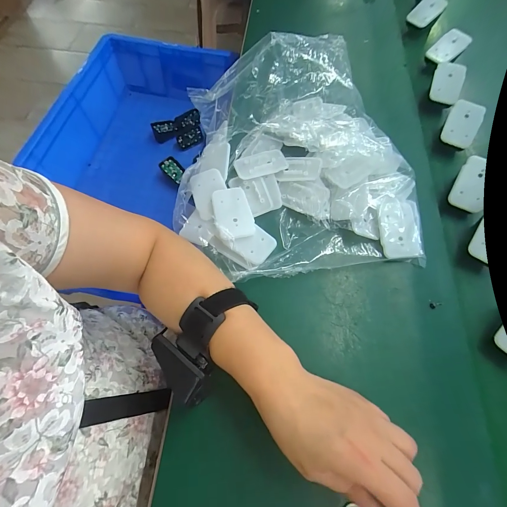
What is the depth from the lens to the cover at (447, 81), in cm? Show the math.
Edge pixels: (453, 62), (442, 104)
Real span parallel to the image plane ≈ 6.5 cm
Span in pixels = √((453 - 442)² + (104 - 62)²) = 43 px
Focal length ≈ 280 px
Distance = focal length × real span / span in pixels = 280 × 6.5 / 43 = 42.3 cm
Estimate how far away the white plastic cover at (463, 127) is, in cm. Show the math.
Edge pixels: (472, 102), (453, 146)
Real span parallel to the image plane ≈ 6.8 cm
Span in pixels = √((472 - 453)² + (146 - 102)²) = 48 px
Distance = focal length × real span / span in pixels = 280 × 6.8 / 48 = 39.7 cm
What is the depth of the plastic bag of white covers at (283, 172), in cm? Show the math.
Edge pixels: (173, 213), (419, 213)
Real span parallel to the image plane ≈ 30.3 cm
Span in pixels = 419 - 173 = 246 px
Distance = focal length × real span / span in pixels = 280 × 30.3 / 246 = 34.5 cm
